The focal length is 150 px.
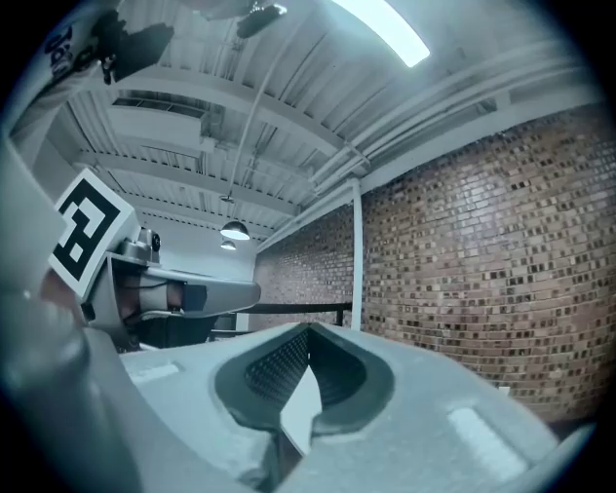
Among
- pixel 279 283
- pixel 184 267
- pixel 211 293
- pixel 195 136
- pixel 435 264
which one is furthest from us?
pixel 184 267

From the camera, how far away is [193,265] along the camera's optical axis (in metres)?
4.511

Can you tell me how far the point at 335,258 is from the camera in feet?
6.685

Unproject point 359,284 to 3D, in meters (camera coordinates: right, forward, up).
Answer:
(0.522, 1.438, -0.384)

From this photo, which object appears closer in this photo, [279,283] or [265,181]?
[265,181]

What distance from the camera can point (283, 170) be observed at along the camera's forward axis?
78.79 inches

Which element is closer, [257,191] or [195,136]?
[195,136]

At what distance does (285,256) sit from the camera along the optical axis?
349.9 centimetres

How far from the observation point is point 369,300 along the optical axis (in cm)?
144.1

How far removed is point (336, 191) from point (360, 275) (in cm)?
124.0

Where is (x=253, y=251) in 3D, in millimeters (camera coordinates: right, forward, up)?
(-2219, 5872, -218)

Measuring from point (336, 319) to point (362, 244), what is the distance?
0.867 m

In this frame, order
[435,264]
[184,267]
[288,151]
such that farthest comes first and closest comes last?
[184,267]
[288,151]
[435,264]

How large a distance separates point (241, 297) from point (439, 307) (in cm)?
138.7

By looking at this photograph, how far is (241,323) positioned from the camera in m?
5.183

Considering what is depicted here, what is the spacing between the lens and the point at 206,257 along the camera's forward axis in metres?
4.807

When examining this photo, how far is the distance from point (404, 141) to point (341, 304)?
2127mm

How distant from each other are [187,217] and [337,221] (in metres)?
4.098

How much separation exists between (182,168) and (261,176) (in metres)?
1.550

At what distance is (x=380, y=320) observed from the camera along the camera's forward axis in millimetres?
1283

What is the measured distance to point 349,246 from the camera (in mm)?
1872

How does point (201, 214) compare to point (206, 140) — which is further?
point (201, 214)

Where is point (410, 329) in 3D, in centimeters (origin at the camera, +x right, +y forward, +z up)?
(88.3, 101.4, -71.6)
